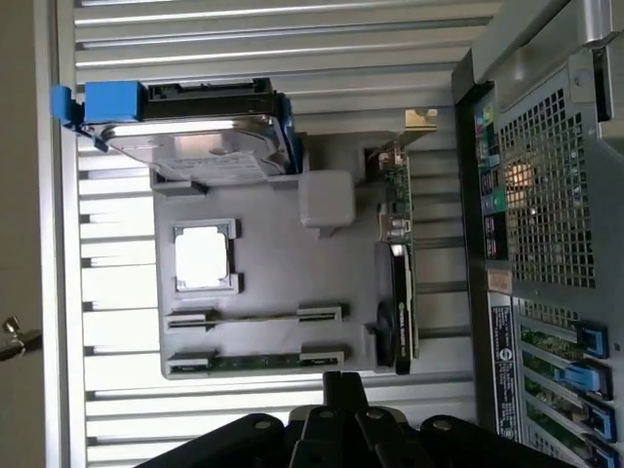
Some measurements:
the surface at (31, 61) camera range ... 38 centimeters
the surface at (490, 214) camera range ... 31 centimeters
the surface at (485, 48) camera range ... 27 centimeters
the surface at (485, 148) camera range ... 31 centimeters
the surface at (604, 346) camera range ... 19 centimeters
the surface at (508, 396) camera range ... 32 centimeters
